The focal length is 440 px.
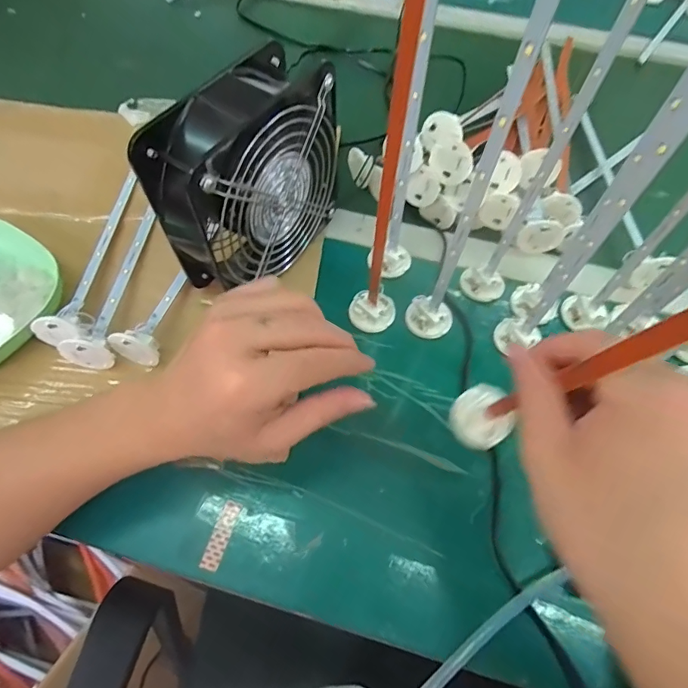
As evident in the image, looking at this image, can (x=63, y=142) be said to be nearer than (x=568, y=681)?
No

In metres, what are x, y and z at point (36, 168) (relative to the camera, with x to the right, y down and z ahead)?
(-0.338, -0.193, 0.484)

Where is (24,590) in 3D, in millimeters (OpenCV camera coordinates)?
(-589, 455, 812)

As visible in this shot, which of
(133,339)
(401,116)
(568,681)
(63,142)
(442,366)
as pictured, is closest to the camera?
(401,116)

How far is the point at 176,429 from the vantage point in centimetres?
24.2

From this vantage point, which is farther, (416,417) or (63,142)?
(63,142)

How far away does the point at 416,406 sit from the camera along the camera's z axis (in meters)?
0.346

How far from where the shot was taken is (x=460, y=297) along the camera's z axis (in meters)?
0.394

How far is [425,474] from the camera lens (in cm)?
31.3

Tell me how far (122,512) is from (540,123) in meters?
0.552

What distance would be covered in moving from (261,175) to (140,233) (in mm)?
172

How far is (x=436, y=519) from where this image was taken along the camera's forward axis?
0.302 meters

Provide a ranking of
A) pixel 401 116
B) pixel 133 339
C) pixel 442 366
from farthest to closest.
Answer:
pixel 442 366 > pixel 133 339 > pixel 401 116

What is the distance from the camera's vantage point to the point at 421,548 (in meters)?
0.297

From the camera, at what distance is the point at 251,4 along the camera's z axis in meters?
0.683

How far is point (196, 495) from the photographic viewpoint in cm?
30.9

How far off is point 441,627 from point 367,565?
58 mm

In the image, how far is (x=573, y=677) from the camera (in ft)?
0.876

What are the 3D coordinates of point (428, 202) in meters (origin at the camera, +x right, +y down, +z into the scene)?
(0.080, -0.134, 0.416)

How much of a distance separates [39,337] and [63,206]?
0.244 m

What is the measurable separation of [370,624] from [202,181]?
0.956 ft

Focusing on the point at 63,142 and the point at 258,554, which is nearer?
the point at 258,554

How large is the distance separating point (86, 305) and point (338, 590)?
0.969 ft
